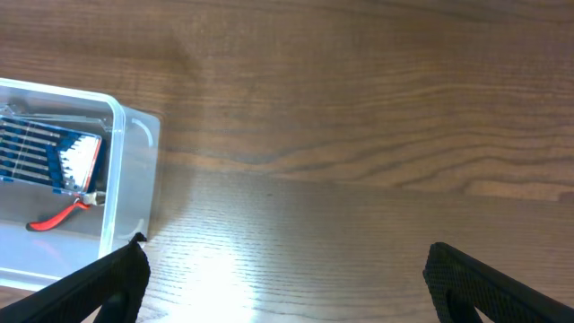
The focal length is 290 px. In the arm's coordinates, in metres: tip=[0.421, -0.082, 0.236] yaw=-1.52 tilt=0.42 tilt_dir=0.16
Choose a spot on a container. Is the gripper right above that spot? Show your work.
Container: pixel (42, 256)
Going straight down, the gripper lands at: (295, 187)
Error right in the image ≈ -0.321 m
Error up in the image ≈ -0.091 m
Image right, in the arm's axes = (cos(yaw), sin(yaw)) = (cos(-1.52), sin(-1.52)) = (0.051, -0.999)
Image up, in the arm's axes = (-sin(yaw), cos(yaw)) = (0.999, 0.051)
Move = error right × image right + error up × image up = -0.321 × (0.051, -0.999) + (-0.091) × (0.999, 0.051) = (-0.107, 0.316) m
Target = tip + move = (0.421, -0.082) + (-0.107, 0.316) = (0.314, 0.234) m
Distance to move = √((-0.107)² + 0.316²) = 0.334 m
Lined up (within 0.02 m)? 0.334 ≥ 0.02, so no
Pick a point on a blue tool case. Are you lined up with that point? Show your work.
Blue tool case: pixel (50, 153)
Going straight down, the gripper lands at: (295, 187)
Error right in the image ≈ -0.290 m
Error up in the image ≈ 0.039 m
Image right, in the arm's axes = (cos(yaw), sin(yaw)) = (cos(-1.52), sin(-1.52)) = (0.051, -0.999)
Image up, in the arm's axes = (-sin(yaw), cos(yaw)) = (0.999, 0.051)
Move = error right × image right + error up × image up = -0.290 × (0.051, -0.999) + 0.039 × (0.999, 0.051) = (0.024, 0.292) m
Target = tip + move = (0.421, -0.082) + (0.024, 0.292) = (0.445, 0.210) m
Distance to move = √(0.024² + 0.292²) = 0.293 m
Lined up (within 0.02 m)? 0.293 ≥ 0.02, so no
